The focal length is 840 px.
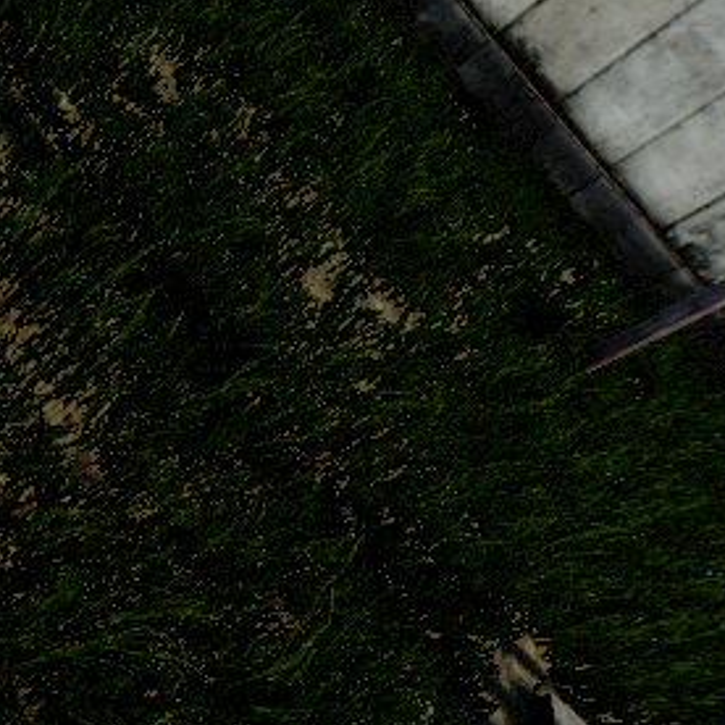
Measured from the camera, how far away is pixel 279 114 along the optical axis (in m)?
6.92

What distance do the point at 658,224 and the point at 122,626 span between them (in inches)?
426

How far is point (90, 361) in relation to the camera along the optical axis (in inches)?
150

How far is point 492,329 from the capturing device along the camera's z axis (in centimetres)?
775

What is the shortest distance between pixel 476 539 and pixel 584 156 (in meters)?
7.66

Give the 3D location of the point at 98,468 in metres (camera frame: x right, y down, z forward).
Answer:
(-1.28, 0.51, 3.89)

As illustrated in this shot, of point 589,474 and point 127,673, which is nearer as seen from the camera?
point 127,673

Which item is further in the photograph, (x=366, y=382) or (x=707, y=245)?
(x=707, y=245)

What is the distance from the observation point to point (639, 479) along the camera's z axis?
29.5ft

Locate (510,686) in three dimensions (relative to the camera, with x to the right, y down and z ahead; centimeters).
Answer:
(93, 215, 587)

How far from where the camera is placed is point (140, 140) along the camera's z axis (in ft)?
18.4

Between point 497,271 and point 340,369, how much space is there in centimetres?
323

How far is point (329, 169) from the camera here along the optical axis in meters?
6.93

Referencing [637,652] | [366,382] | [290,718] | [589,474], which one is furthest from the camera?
[589,474]

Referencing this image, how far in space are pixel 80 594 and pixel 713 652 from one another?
6.87 metres

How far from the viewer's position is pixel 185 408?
4.39 m

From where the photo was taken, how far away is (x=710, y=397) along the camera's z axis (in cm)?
1233

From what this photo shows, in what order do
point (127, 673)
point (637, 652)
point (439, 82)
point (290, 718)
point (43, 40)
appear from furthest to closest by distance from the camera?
1. point (439, 82)
2. point (637, 652)
3. point (43, 40)
4. point (290, 718)
5. point (127, 673)

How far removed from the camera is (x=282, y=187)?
6.83 meters

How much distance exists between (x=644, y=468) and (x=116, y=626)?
646 centimetres

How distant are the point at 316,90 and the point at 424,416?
10.4 ft

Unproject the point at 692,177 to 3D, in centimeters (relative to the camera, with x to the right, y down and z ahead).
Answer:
(422, -246, 1215)
